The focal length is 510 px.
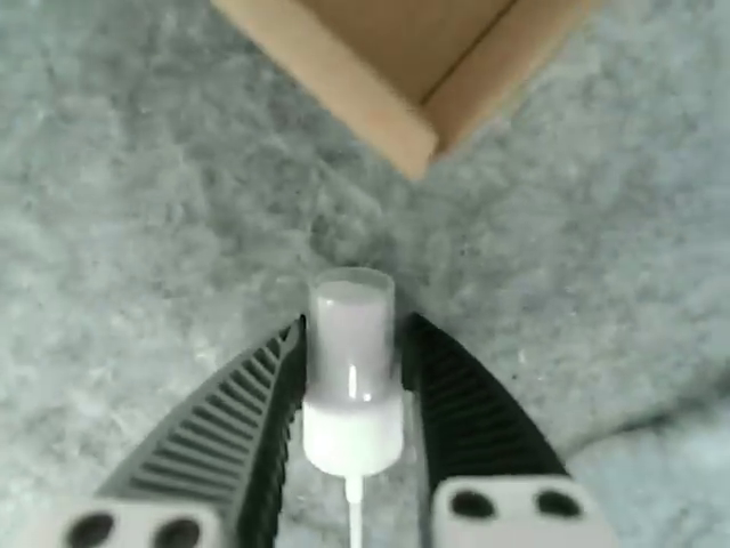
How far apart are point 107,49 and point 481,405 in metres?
0.10

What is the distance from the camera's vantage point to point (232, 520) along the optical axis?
0.245 feet

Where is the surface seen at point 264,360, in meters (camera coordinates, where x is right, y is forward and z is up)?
(-0.022, 0.111, -0.017)

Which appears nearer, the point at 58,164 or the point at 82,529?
the point at 82,529

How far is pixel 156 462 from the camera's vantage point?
85 mm

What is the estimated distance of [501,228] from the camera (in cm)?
11.0

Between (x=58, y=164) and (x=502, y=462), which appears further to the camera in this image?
(x=58, y=164)

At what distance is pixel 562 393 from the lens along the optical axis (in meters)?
0.12

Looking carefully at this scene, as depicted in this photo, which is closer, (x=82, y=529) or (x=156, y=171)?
(x=82, y=529)

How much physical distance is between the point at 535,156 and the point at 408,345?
4.8 cm

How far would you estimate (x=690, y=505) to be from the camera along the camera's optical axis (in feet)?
0.44

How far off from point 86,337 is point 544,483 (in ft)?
0.34

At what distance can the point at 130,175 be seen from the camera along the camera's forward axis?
0.11 m

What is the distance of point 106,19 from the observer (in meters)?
0.10

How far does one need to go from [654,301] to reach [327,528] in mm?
100

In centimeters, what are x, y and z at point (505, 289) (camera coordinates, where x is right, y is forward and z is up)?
(3.2, 11.5, -0.2)

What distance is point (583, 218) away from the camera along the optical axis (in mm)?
109

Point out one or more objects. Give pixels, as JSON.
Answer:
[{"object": "cardboard box", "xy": [394, 120]}]
